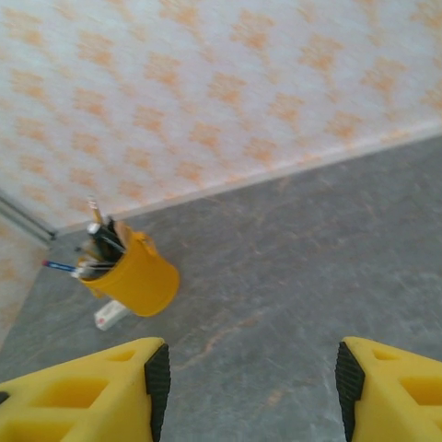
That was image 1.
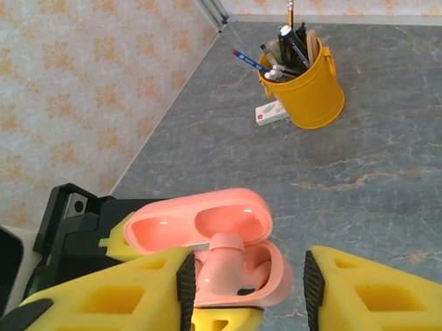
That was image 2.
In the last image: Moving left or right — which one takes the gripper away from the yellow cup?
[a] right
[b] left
b
